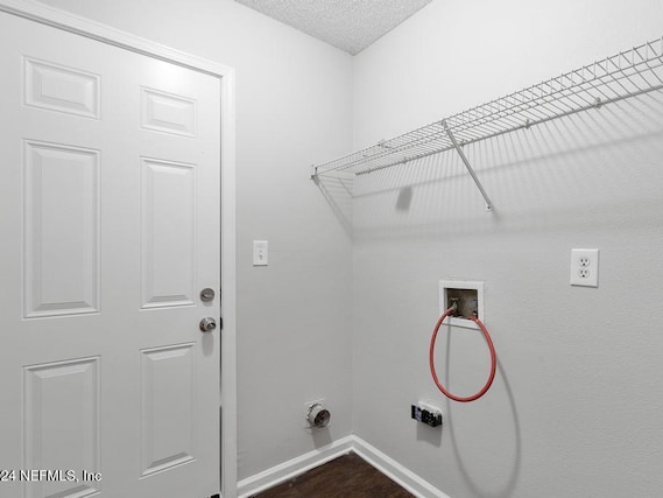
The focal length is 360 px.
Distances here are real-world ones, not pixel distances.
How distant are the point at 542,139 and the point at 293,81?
4.06ft

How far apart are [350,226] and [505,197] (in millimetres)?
930

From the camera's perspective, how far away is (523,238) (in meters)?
1.33

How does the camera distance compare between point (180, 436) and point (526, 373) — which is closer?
point (526, 373)

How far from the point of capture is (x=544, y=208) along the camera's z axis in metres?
1.26

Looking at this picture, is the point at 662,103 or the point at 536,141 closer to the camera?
the point at 662,103

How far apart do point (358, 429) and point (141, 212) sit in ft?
5.32

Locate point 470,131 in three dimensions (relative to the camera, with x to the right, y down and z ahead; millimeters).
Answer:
(571, -484, 1459)

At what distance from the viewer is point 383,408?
6.29 ft

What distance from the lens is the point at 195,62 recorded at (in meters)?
1.58

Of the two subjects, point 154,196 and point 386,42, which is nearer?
point 154,196

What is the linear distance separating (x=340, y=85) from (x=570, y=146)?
4.28ft

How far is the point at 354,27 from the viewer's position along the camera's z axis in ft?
6.13

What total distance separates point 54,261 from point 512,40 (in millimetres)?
1885

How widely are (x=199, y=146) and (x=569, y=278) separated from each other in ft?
5.06

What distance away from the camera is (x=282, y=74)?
1853 mm

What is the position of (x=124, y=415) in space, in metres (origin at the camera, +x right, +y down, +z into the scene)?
(-0.81, 0.65, 1.43)

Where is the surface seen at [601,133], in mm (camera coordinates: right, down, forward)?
(868, -370, 1123)

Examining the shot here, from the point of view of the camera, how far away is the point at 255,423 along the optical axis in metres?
1.77

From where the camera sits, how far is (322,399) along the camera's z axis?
1990mm

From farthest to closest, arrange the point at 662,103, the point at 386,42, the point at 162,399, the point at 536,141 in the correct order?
the point at 386,42 > the point at 162,399 > the point at 536,141 > the point at 662,103

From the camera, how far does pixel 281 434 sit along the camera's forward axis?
1845 mm

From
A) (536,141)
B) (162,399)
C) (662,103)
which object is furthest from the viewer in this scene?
(162,399)
